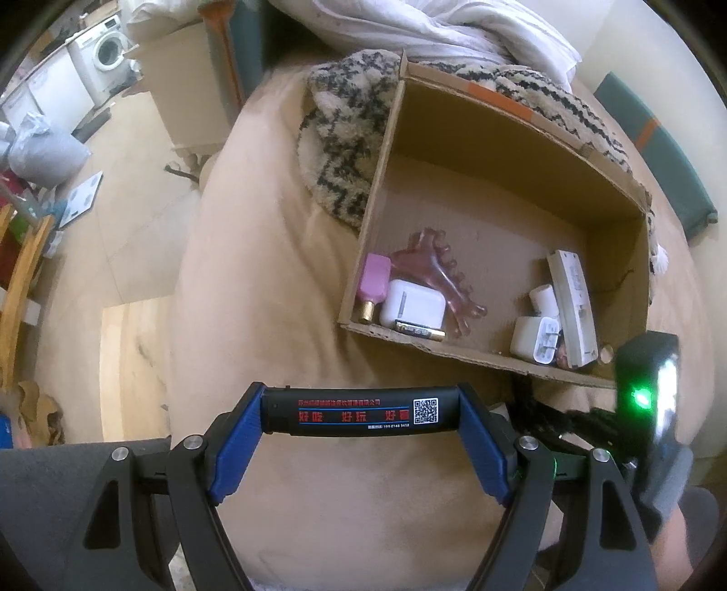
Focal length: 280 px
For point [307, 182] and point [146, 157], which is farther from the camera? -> Point [146, 157] lies farther out.
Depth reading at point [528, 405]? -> Around 212 millimeters.
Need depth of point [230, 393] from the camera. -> 204 millimeters from the camera.
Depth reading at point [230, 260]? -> 241 millimeters from the camera.
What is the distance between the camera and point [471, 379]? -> The camera is 232 millimeters from point [471, 379].
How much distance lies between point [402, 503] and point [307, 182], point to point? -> approx 315 millimeters
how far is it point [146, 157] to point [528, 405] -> It comes to 1485 millimeters.
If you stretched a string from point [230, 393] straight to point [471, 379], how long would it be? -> Looks like 207 millimeters.
